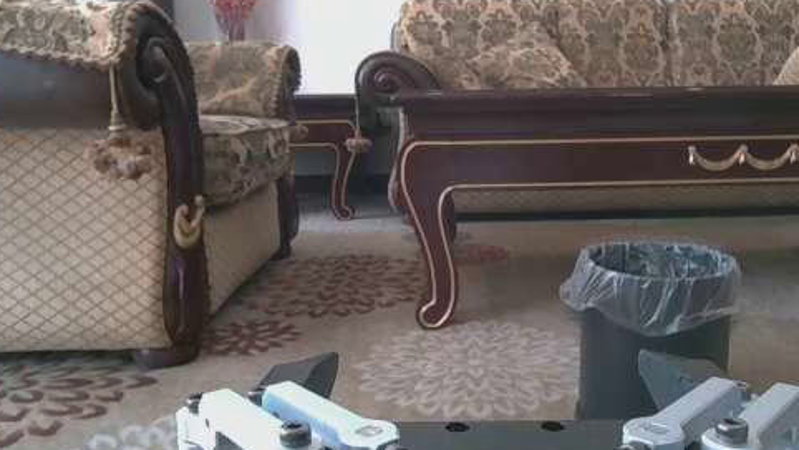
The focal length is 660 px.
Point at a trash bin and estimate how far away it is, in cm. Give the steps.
Location: (644, 296)
Opposite edges: (581, 330), (728, 330)
Size in pixels = 728 - 581 = 147 px
Actual size ~ 20.0 cm
Depth = focal length * actual size / size in pixels = 660 * 20.0 / 147 = 89.8 cm
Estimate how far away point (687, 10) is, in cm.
305.0
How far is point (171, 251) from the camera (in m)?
1.189
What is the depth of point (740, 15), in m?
3.024
